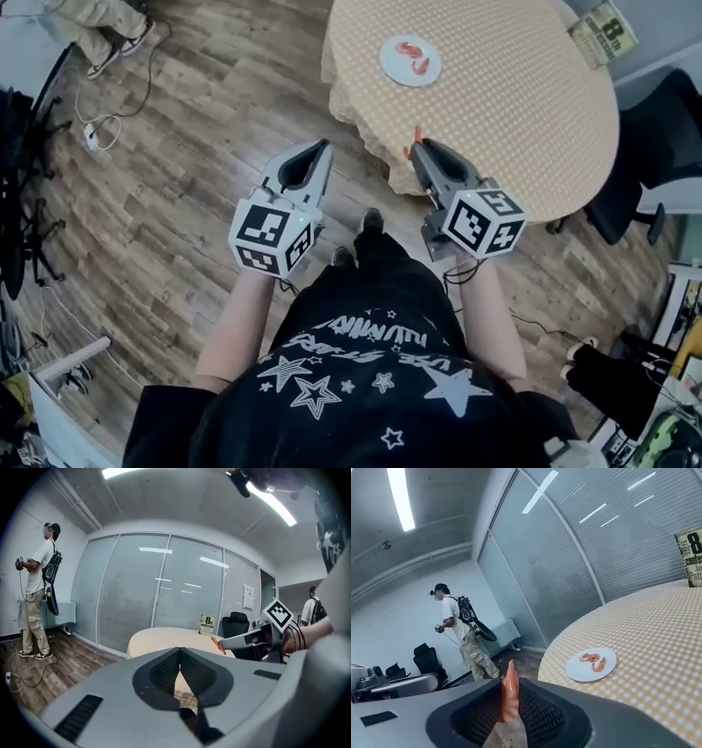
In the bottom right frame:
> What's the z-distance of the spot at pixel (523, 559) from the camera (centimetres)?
roughly 160.7 cm
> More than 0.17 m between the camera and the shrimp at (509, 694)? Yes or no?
no
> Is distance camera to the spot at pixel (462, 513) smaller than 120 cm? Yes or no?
no
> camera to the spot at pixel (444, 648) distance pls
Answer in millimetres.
roughly 2148 mm
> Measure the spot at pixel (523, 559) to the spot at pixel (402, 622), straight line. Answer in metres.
roughly 2.758 m
